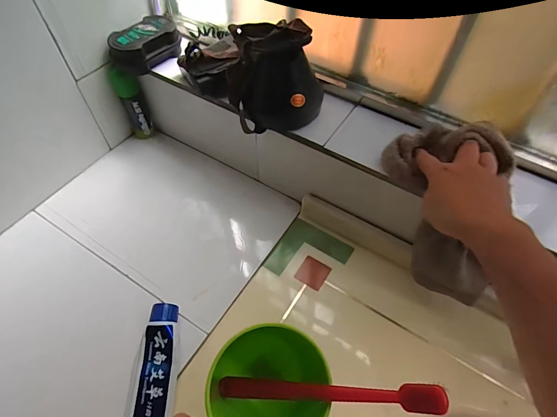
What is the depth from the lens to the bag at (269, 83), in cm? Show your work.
Edges: (281, 20), (280, 132)
Real span parallel to the image plane ≈ 13.9 cm
Apparent span = √((281 - 280)² + (132 - 20)²) = 112 px
Focal length ≈ 350 px
Distance = focal length · real span / apparent span = 350 · 13.9 / 112 = 43.4 cm
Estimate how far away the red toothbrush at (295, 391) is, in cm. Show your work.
Edges: (219, 382), (448, 401)
Real span parallel to the image plane ≈ 16.0 cm
Apparent span = √((448 - 219)² + (401 - 382)²) = 230 px
Distance = focal length · real span / apparent span = 350 · 16.0 / 230 = 24.3 cm
